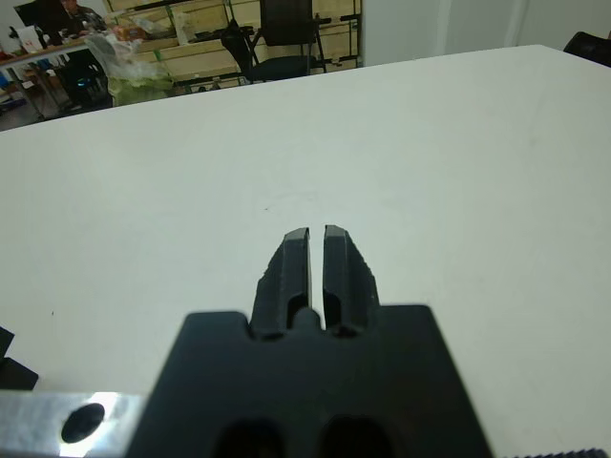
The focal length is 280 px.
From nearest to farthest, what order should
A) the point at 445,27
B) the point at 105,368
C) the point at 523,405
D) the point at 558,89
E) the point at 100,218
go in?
the point at 523,405 → the point at 105,368 → the point at 100,218 → the point at 558,89 → the point at 445,27

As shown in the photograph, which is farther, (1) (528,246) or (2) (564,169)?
(2) (564,169)

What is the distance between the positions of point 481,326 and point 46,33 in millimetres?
3088

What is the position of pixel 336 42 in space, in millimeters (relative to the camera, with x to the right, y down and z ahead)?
(144, -1396, 1945)

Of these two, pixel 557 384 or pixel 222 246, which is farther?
pixel 222 246

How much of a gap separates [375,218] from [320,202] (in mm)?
46

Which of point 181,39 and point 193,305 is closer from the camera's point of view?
point 193,305

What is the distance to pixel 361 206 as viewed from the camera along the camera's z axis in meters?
0.213

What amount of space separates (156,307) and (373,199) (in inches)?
6.57

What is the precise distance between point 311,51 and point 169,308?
2076 millimetres

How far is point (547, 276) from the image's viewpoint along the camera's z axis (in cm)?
15.3

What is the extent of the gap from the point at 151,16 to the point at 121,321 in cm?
248.5

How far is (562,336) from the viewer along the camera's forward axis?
12.9 centimetres

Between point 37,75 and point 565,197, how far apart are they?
11.935ft

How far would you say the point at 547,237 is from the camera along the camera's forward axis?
0.172 m

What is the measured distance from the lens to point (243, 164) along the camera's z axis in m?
0.282

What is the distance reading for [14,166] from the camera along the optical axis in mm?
360

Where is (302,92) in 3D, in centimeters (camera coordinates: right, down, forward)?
(-2.0, -23.1, 42.7)

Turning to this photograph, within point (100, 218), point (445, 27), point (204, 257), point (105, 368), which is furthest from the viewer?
point (445, 27)

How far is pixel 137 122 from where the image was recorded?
0.417 meters

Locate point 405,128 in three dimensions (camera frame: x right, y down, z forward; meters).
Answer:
(0.095, -0.123, 0.299)

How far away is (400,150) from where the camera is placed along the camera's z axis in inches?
10.56

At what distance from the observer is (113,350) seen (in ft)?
0.527
